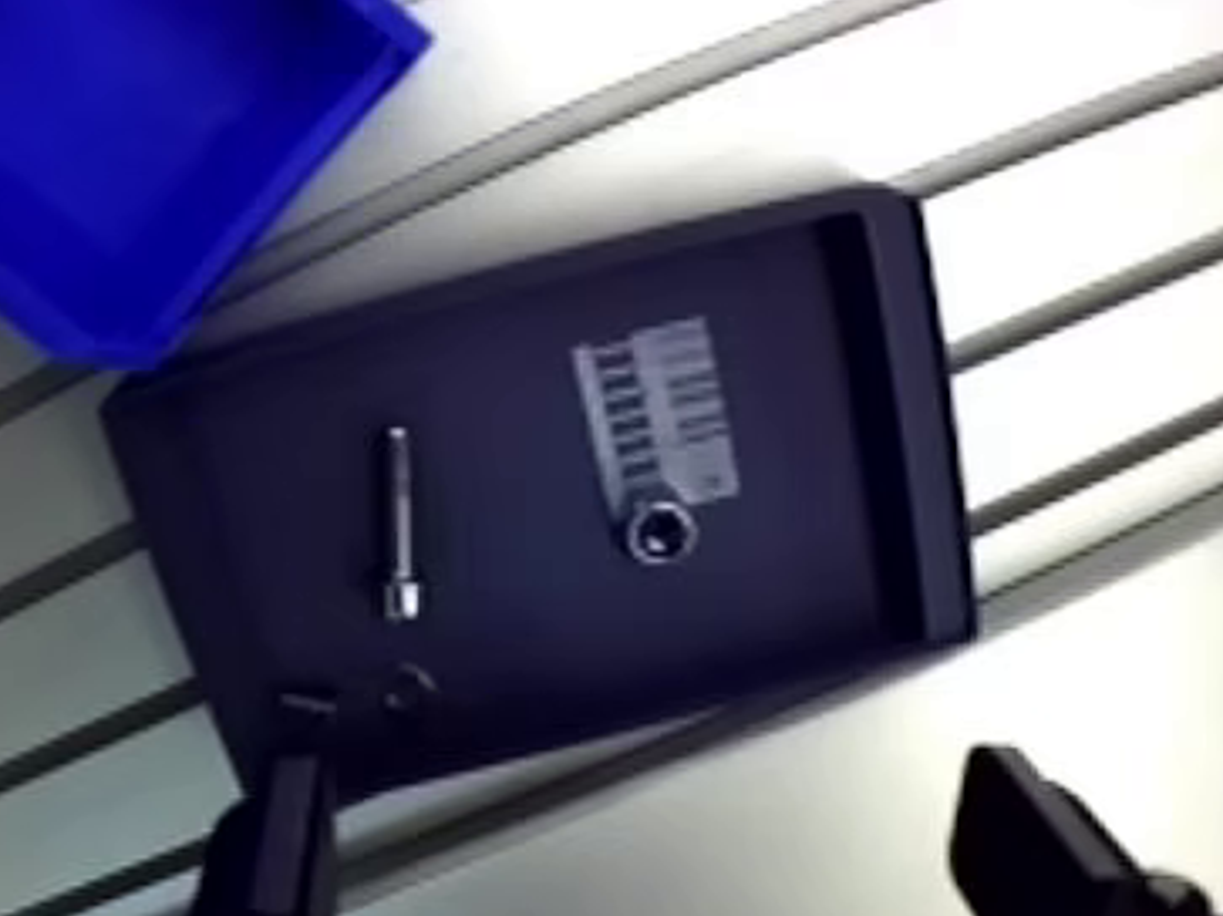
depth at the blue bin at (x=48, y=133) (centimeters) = 30.7
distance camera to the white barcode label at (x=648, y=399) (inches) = 13.1
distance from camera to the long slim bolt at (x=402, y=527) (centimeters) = 33.8
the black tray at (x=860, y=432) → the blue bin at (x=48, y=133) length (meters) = 0.229
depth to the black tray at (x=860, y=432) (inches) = 13.1
